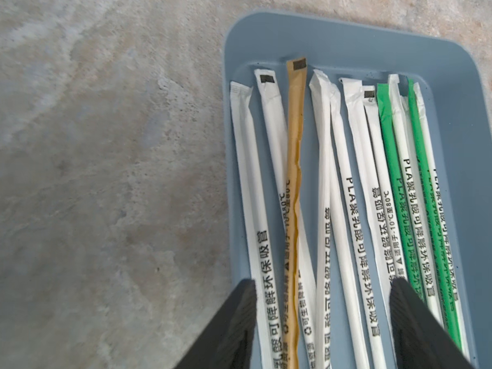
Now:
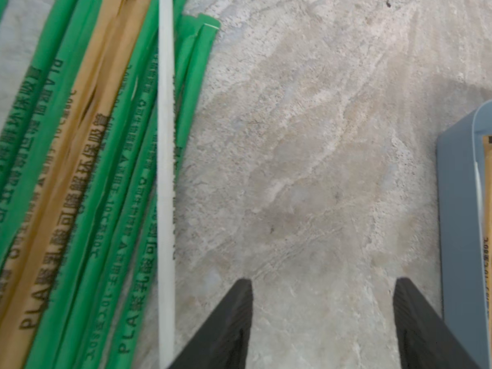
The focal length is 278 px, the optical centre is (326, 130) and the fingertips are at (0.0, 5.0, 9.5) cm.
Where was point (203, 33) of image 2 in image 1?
out of view
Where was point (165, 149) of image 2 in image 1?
out of view
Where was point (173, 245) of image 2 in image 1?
out of view
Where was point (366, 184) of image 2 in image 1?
[115, 143]
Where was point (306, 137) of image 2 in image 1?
out of view
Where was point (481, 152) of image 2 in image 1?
[285, 82]
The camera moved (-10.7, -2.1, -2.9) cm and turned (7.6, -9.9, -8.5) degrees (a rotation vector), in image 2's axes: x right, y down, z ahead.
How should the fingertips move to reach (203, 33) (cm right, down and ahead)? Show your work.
Same point in image 1: out of view, so can't triangulate
Estimated depth ≈ 16.8 cm
Right of the camera ≈ -7.4 cm
Down from the camera ≈ -5.5 cm
From the fingertips = (right, down, depth) - fingertips = (-7.4, -5.5, 16.8) - (0.0, 5.0, 9.5) = (-7.4, -10.5, 7.3) cm
If I closed now, would that point be between the fingertips? no
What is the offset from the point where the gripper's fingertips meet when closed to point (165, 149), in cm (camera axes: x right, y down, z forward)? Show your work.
Same point in image 1: out of view, so can't triangulate
Estimated depth ≈ 14.3 cm
Right of the camera = (x - centre x) * depth / focal length = (165 - 326) * 14.3 / 278 = -8.3 cm
Down from the camera = (y - centre y) * depth / focal length = (149 - 130) * 14.3 / 278 = 1.0 cm
From the fingertips = (right, down, depth) - fingertips = (-8.3, 1.0, 14.3) - (0.0, 5.0, 9.5) = (-8.3, -4.0, 4.8) cm
If I closed now, would that point be between the fingertips? no
